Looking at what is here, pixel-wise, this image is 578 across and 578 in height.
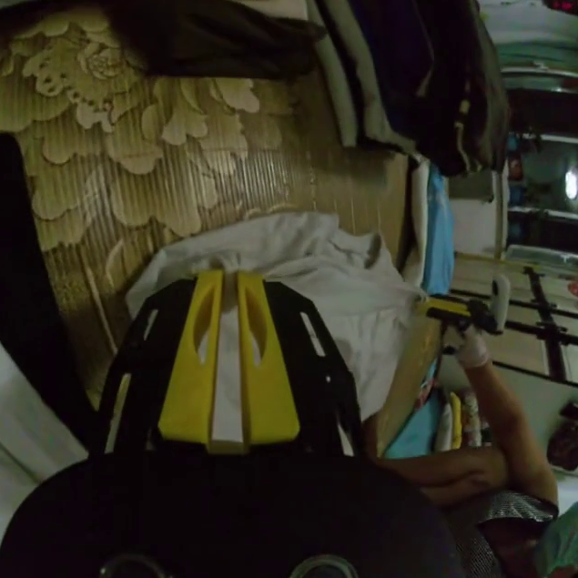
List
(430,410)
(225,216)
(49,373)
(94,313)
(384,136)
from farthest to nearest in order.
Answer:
1. (430,410)
2. (384,136)
3. (225,216)
4. (94,313)
5. (49,373)

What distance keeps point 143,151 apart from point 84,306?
0.460 ft

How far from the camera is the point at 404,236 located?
2.125 ft

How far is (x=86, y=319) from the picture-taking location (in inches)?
6.31

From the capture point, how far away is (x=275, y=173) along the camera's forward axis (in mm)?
289

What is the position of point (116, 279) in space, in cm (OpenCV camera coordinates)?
(-13.9, -0.8, 17.6)

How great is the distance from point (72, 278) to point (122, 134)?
127mm

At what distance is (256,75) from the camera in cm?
23.6

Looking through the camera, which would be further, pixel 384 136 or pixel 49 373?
pixel 384 136

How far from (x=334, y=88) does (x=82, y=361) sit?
484 mm

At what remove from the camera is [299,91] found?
30.1 cm

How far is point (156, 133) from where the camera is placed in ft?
0.589

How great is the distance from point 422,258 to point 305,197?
426 millimetres

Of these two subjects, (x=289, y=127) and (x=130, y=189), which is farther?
(x=289, y=127)

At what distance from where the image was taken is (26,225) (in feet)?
0.338

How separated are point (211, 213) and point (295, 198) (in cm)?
12.6

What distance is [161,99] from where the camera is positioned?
0.175m

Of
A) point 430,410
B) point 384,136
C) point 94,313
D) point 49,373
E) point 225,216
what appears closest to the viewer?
point 49,373

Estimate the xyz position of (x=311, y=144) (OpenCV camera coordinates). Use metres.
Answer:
(0.039, -0.202, 0.332)

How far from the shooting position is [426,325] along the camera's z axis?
1.105m

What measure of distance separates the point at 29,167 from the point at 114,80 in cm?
10.5

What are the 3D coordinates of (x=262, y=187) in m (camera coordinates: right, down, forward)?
(-0.027, -0.114, 0.277)

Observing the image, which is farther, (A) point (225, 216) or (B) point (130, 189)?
(A) point (225, 216)
